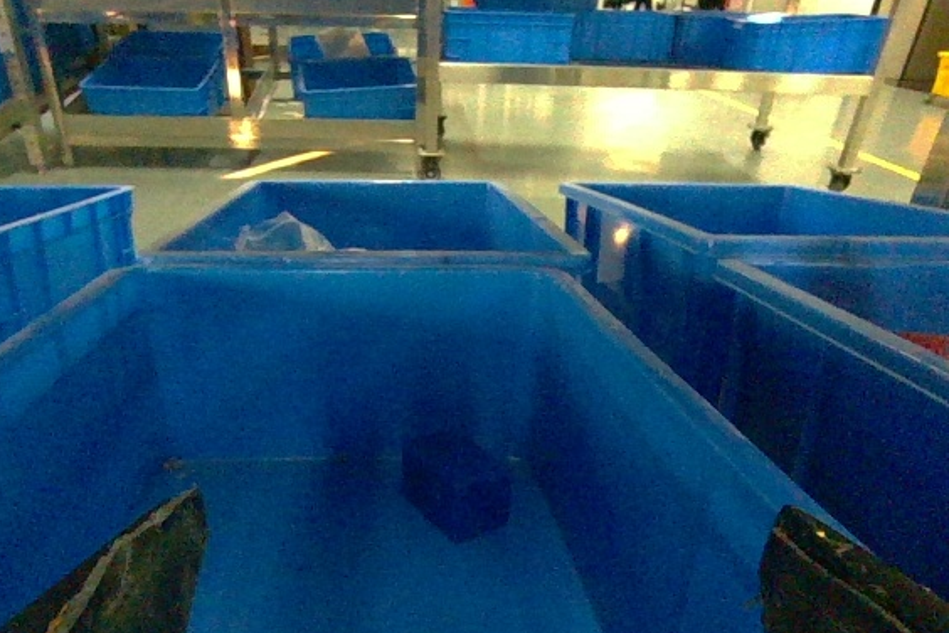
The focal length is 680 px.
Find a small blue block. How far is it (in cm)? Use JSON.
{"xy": [456, 478], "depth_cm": 44.0}
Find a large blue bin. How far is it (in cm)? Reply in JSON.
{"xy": [377, 630], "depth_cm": 38.3}
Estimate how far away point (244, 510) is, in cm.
48.0
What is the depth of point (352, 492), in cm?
49.7
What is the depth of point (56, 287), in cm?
71.2
